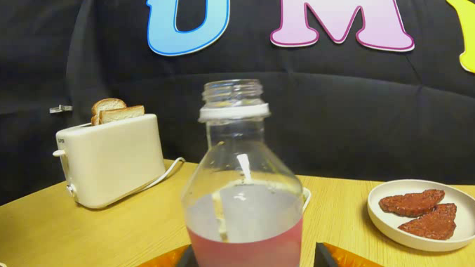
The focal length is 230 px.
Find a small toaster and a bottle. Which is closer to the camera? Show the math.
Small toaster: pixel (109, 154), depth ≈ 34.0 cm
Bottle: pixel (243, 203), depth ≈ 8.7 cm
Compare the depths: 8.7 < 34.0
Answer: bottle
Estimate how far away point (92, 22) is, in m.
0.647
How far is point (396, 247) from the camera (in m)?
0.195
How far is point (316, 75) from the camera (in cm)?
47.4
